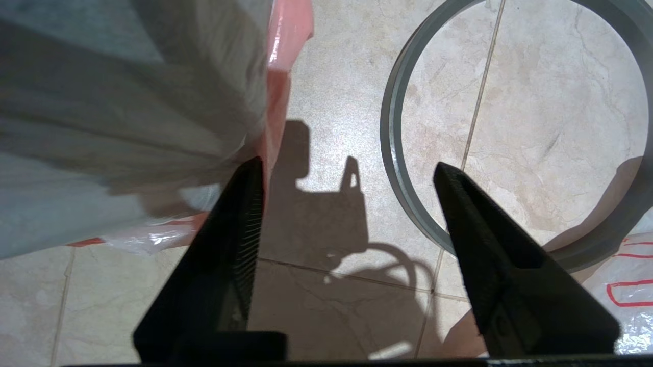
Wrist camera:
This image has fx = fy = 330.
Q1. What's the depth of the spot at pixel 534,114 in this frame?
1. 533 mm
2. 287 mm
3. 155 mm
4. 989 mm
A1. 2

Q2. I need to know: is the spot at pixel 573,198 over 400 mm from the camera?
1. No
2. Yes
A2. 1

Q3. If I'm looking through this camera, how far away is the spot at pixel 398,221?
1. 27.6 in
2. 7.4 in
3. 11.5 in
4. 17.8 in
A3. 3

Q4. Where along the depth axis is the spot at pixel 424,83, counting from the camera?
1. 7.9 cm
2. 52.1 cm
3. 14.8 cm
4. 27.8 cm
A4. 4

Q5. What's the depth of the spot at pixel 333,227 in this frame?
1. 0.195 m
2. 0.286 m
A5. 2

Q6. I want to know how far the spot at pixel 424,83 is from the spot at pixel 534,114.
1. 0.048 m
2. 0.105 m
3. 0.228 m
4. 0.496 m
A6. 2

